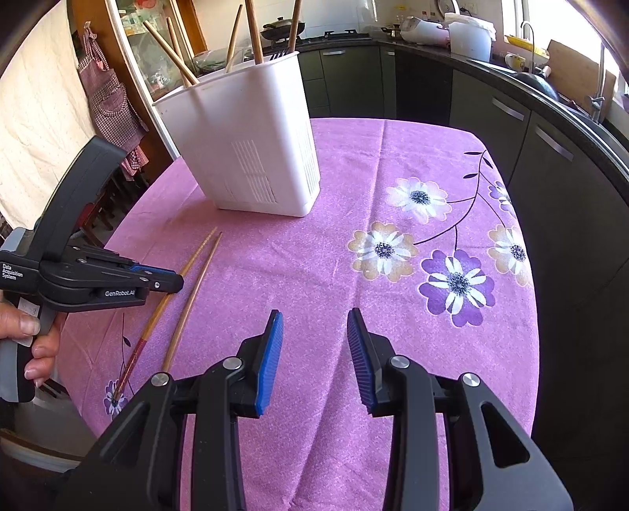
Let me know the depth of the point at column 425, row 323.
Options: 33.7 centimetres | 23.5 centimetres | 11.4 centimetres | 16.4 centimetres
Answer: 16.4 centimetres
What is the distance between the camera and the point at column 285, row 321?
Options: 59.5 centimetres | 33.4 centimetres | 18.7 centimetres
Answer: 18.7 centimetres
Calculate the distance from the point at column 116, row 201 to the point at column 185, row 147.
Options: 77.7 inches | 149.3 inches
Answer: 77.7 inches
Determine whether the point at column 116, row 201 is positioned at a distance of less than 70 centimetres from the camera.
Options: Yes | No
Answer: No
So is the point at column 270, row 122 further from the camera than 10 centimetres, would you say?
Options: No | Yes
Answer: Yes
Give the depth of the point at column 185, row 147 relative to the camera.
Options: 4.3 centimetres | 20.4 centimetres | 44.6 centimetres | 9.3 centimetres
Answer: 20.4 centimetres
